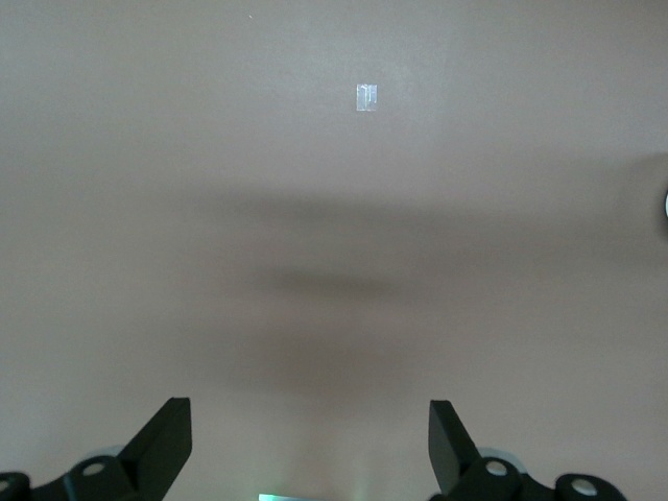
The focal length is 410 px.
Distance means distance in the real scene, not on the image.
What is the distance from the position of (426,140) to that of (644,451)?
593mm

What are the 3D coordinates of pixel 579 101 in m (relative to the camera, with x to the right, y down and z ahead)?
(0.293, -0.185, 0.485)

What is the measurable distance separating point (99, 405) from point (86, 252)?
261mm

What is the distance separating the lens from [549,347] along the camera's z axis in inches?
22.94

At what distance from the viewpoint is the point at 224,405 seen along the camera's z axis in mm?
630

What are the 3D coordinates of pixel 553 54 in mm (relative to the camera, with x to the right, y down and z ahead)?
(253, -234, 469)

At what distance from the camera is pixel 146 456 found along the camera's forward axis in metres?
0.117

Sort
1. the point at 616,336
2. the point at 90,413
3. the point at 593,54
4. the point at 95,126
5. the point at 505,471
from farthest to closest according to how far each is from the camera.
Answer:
the point at 90,413 → the point at 616,336 → the point at 95,126 → the point at 593,54 → the point at 505,471

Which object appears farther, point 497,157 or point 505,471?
point 497,157

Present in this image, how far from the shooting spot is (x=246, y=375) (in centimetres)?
61.3

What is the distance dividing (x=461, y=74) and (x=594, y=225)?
26.8 cm

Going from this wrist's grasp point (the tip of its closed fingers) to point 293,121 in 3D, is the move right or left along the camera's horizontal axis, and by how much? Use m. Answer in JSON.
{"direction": "left", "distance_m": 0.044}

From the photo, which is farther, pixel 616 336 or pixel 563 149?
pixel 616 336

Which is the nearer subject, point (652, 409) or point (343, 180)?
point (343, 180)

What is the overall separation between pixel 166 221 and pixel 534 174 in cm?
48.8

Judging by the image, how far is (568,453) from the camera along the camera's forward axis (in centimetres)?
63.3

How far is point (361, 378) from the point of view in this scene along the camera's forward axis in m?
0.607

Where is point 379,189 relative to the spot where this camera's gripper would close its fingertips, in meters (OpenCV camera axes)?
(0.065, -0.147, 0.360)

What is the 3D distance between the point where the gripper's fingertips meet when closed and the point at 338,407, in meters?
0.490

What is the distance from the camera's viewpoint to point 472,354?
1.934 ft

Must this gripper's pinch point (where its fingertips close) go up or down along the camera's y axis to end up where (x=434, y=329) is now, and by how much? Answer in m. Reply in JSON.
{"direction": "down", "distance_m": 0.044}

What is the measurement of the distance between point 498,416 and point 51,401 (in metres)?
0.707

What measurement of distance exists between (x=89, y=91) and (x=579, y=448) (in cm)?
86.3

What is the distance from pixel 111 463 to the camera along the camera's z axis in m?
0.107

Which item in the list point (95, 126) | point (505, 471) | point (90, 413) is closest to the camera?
point (505, 471)

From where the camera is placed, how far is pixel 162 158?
0.519 meters

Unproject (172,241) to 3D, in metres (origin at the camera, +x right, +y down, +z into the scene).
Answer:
(-0.226, -0.018, 0.554)
